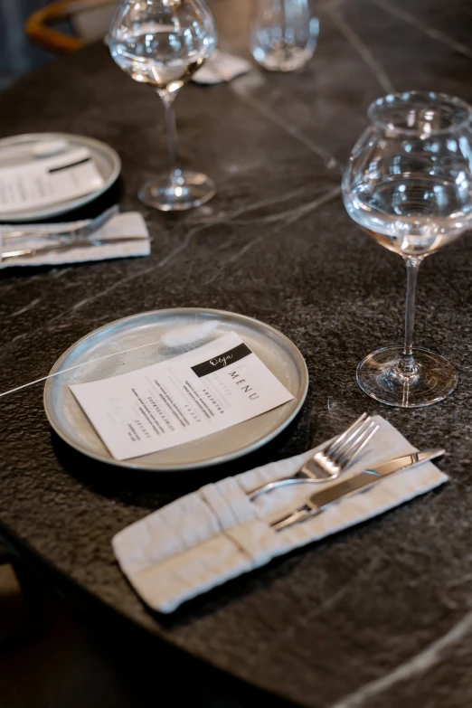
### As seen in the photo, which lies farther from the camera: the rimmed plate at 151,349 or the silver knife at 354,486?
The farther one is the rimmed plate.

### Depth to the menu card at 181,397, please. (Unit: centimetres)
Around 109.2 cm.

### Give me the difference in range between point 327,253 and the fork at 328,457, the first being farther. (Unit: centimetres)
Depth difference is 33.2 cm.

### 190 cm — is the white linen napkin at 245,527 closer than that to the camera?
yes

